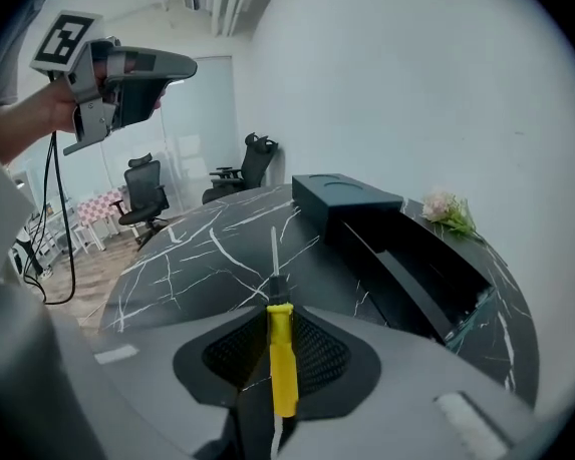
Question: Which is closer to the camera if you compare point 275,110 and point 274,268?
Answer: Going with point 274,268.

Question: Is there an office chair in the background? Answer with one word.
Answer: Yes

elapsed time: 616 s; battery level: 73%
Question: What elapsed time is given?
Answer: The elapsed time is 616 s.

Question: Of point 288,156 and point 298,281, which is a longer way from the camera?
Answer: Point 288,156 lies farther out.

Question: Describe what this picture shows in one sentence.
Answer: A gripper's jaws hold a yellow-handled tool with a thin metal shaft above a dark marble-patterned table, with a dark box, some flowers and office chairs beyond.

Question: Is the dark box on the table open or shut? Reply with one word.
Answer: Open

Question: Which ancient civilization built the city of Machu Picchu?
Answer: The Inca

